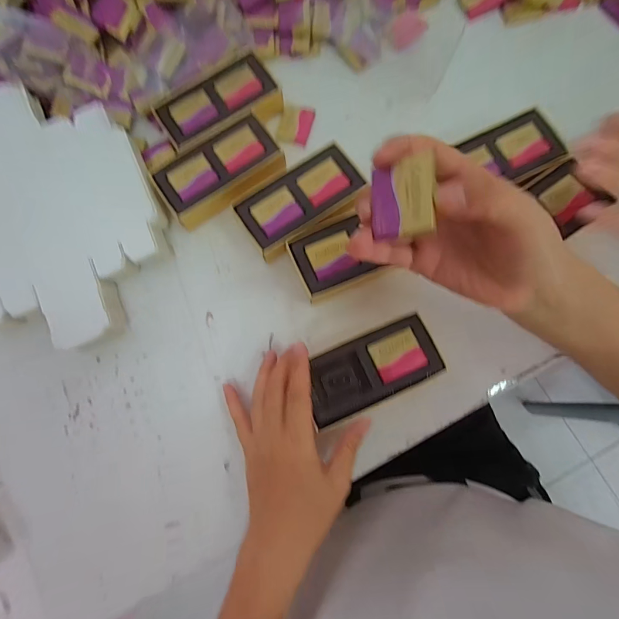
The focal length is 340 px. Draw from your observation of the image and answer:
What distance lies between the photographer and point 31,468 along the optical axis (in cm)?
29.7

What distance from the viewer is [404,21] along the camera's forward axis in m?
0.357

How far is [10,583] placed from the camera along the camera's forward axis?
28.0cm

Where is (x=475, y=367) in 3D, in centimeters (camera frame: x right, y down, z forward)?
(14.4, 5.1, 29.6)

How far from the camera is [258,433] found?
25.6 centimetres

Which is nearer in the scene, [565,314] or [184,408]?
[565,314]

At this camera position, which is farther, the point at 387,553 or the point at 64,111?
the point at 64,111

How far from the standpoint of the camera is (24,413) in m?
0.303

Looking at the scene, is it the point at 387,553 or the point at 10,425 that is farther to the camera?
the point at 10,425

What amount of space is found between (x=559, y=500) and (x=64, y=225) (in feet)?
4.176

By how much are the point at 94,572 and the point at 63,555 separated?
1.19 inches

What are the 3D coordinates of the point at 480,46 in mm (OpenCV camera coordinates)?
(178, -274, 355)

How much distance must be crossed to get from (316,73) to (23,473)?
47.1cm

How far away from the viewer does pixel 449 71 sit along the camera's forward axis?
0.349 m

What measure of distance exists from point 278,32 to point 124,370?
37.6 centimetres

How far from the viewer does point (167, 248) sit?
0.322 meters

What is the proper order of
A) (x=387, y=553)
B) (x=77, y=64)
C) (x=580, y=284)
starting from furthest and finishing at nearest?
(x=77, y=64)
(x=387, y=553)
(x=580, y=284)

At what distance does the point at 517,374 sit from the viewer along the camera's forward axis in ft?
0.980

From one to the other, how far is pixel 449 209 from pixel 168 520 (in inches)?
12.45

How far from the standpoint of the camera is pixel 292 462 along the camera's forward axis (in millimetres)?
237

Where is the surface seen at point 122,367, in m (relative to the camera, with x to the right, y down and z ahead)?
(-0.170, 0.052, 0.309)

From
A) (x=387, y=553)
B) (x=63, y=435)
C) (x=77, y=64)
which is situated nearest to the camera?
(x=387, y=553)

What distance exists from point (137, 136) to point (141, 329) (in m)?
0.199
